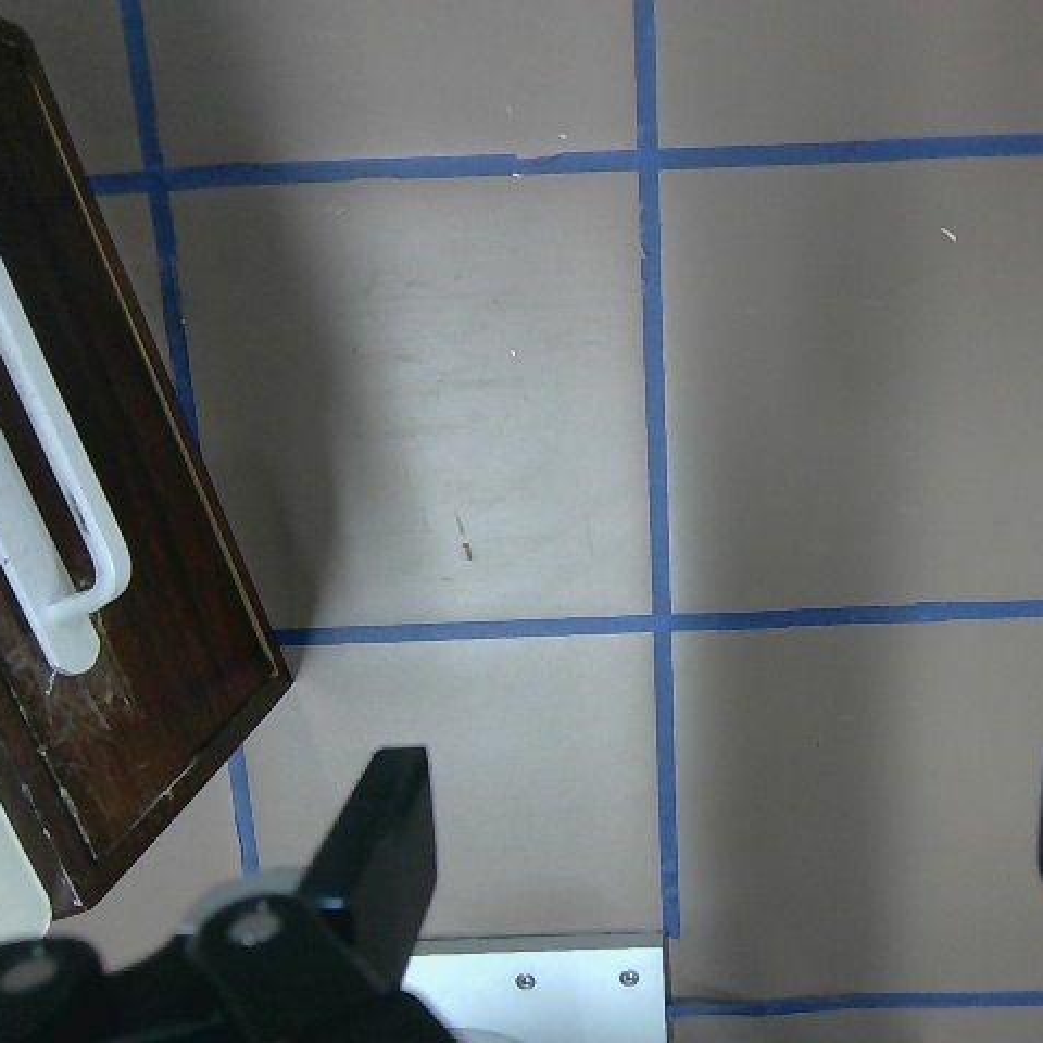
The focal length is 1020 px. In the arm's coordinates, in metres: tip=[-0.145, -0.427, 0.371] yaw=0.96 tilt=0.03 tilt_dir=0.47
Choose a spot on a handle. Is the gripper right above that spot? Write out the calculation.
Handle: at (59, 609)
Going straight down, the gripper lands at: (684, 437)
Offset right in the image: about -0.225 m
Offset up in the image: about -0.033 m
Image right, in the arm's axes = (cos(yaw), sin(yaw)) = (cos(0.96), sin(0.96)) = (0.574, 0.819)
Image up, in the arm's axes = (-sin(yaw), cos(yaw)) = (-0.819, 0.574)
Move = offset right * image right + offset up * image up = -0.225 * (0.574, 0.819) + (-0.033) * (-0.819, 0.574) = (-0.102, -0.203) m
Target = tip + move = (-0.145, -0.427) + (-0.102, -0.203) = (-0.247, -0.630) m
Length of the move = sqrt((-0.102)^2 + (-0.203)^2) = 0.227 m
Lined up (within 0.02 m)? 0.227 >= 0.02, so no
